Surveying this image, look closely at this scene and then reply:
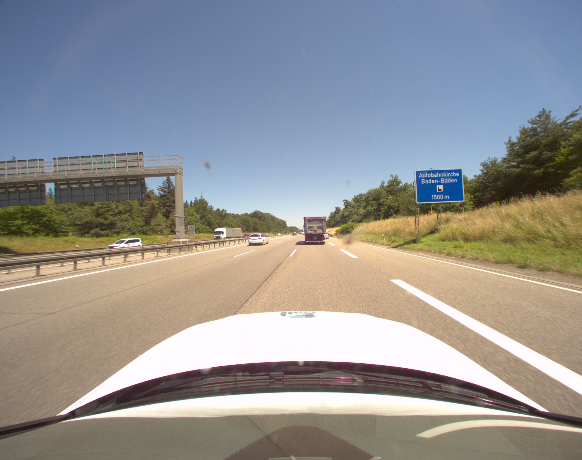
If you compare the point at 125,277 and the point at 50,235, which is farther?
the point at 50,235

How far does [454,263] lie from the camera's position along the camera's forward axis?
9.73 m

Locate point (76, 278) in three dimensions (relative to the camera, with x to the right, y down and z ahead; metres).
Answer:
(-8.17, 1.82, 8.12)

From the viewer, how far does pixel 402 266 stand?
9286 millimetres

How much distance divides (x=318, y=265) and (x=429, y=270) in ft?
14.3

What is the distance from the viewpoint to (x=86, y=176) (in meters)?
20.2

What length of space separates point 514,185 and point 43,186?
2242 inches

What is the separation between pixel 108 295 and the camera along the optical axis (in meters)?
5.67

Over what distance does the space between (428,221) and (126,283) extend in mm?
22893

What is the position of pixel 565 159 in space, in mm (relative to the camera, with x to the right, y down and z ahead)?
(30234, -7590, 24328)

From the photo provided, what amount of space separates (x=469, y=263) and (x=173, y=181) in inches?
868

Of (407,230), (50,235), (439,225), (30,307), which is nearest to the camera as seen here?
(30,307)

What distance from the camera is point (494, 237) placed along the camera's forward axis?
1166cm

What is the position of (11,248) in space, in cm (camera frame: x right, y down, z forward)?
(-3245, 224, 2495)

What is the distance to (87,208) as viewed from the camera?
44552 millimetres

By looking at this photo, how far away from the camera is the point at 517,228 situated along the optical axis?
10.6m

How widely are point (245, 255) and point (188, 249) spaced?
22.5 ft

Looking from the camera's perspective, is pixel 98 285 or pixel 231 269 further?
pixel 231 269

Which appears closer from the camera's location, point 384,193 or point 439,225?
point 439,225

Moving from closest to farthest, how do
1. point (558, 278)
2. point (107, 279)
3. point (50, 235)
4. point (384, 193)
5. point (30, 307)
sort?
point (30, 307), point (558, 278), point (107, 279), point (50, 235), point (384, 193)

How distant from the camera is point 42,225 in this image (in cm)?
4017

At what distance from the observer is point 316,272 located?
8.27m

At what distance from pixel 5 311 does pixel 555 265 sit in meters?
15.0
